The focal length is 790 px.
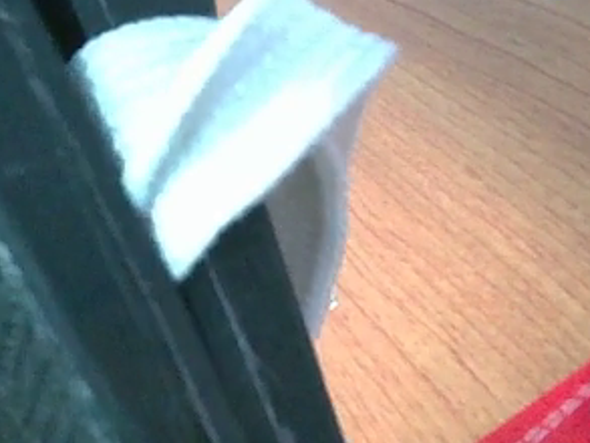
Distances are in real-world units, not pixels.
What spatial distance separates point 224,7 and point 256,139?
1.073ft

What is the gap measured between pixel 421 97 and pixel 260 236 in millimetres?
219

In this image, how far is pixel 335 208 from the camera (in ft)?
0.197

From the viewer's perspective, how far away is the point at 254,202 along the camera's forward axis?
1.94 inches

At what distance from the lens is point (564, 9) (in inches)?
10.02

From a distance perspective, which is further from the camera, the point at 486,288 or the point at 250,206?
the point at 486,288

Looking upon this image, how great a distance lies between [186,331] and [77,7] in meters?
0.023

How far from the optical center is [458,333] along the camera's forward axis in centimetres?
20.8

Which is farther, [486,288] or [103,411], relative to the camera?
[486,288]

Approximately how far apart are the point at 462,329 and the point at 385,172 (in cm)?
6.3

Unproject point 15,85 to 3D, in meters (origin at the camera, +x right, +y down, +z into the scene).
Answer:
(-0.017, -0.008, 0.047)

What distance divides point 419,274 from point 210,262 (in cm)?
17.8

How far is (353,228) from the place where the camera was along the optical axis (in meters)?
0.246

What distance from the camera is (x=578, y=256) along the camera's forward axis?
20.4 cm

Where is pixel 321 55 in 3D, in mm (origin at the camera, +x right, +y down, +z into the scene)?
(2, -11, 52)

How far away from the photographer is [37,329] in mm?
45

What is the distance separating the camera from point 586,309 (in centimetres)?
19.5

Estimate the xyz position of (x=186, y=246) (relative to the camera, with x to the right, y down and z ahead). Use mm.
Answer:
(-7, 2, 49)

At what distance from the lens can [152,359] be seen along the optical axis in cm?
4.7

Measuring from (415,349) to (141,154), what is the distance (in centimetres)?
17.2

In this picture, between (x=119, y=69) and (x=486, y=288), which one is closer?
(x=119, y=69)
